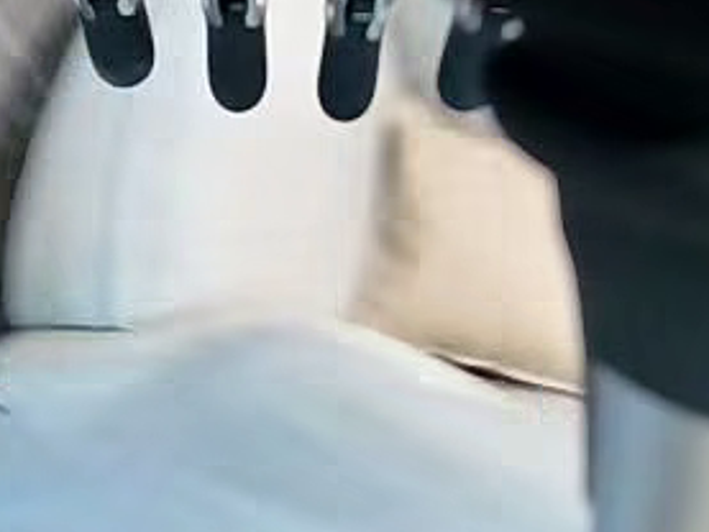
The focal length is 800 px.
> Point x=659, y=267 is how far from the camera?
It's about 6.6 cm away.
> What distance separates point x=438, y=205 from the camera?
It's about 85.5 cm away.
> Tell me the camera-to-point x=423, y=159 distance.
It's 83.8 cm away.
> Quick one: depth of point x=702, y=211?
About 6.1 cm from the camera.
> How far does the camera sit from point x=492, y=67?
Its depth is about 7.4 cm.
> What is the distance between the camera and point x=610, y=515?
8.5 cm or so.
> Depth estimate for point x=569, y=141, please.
About 6.7 cm.
